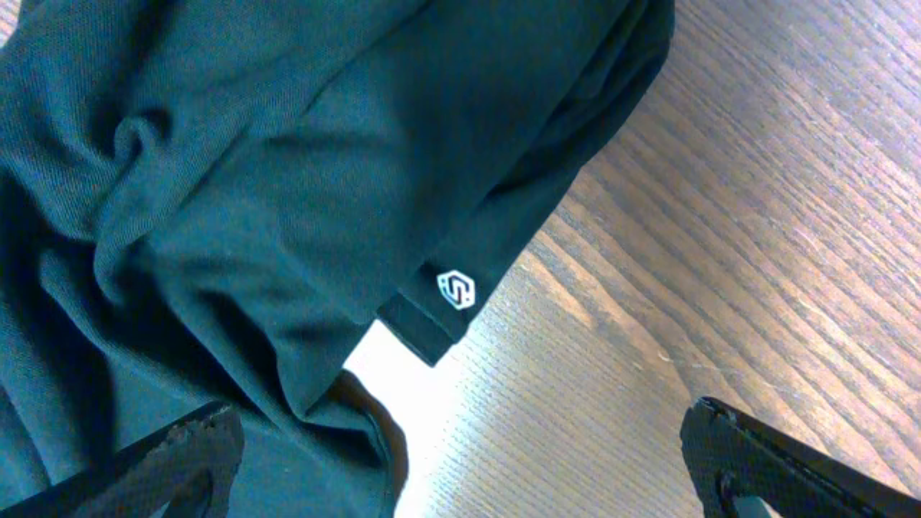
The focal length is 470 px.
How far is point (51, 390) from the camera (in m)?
0.178
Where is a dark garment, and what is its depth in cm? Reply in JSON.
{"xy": [274, 187], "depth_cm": 18.0}
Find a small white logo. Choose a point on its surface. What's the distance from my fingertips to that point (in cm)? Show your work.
Where the fingertips would meet: at (459, 425), depth ≈ 9.5 cm
Small white logo: at (456, 289), depth ≈ 20.5 cm
Forward = object depth - fingertip depth = 20.5 - 9.5 = 11.0 cm
Right of the fingertips ≈ -0.2 cm
Down from the fingertips ≈ -2.1 cm
Straight-line distance = √(forward² + right² + down²) = √(11.0² + (-0.2)² + (-2.1)²) = 11.2 cm
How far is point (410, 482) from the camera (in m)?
0.226
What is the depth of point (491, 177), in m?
0.185
